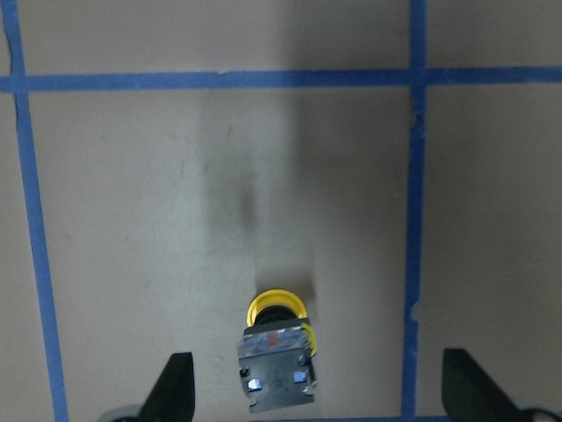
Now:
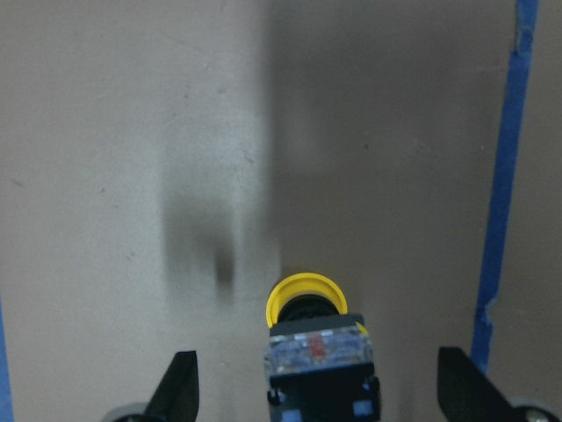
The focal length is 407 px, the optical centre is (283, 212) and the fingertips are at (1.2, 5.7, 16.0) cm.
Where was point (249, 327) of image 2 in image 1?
[235, 330]
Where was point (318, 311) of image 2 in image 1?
[279, 317]
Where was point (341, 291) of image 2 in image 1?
[300, 301]
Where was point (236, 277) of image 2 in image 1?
[224, 295]
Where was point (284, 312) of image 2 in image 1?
[257, 318]
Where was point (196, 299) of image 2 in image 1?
[196, 312]
